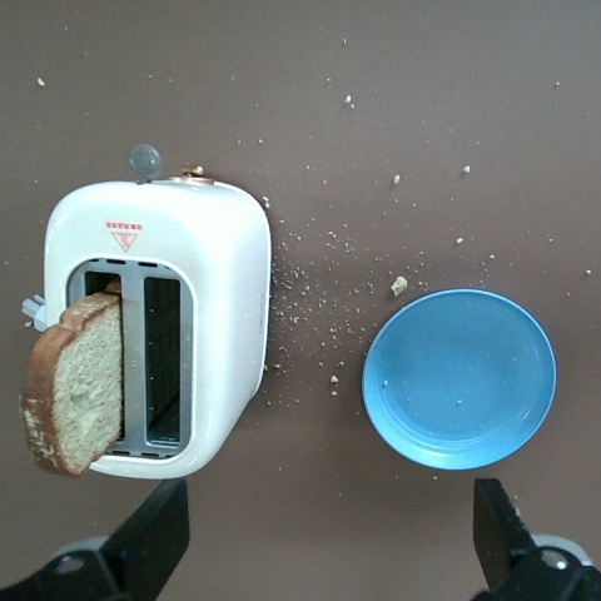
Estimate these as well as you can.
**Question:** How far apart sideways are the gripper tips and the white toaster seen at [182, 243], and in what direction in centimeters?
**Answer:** About 11.0 cm to the left, I think.

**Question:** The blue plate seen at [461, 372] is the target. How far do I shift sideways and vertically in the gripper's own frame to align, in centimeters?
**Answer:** It's 11.3 cm to the right and 3.9 cm down.

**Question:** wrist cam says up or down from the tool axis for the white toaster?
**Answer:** Looks like up.

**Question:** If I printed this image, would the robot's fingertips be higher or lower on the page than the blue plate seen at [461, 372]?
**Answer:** The robot's fingertips are lower in the image.

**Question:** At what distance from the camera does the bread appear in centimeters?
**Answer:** Depth: 29.5 cm.

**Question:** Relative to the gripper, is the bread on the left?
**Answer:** Yes

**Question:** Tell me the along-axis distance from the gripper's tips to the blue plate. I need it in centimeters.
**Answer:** 34.5 cm.

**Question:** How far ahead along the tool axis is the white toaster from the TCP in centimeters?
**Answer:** 16.6 cm in the pointing direction.

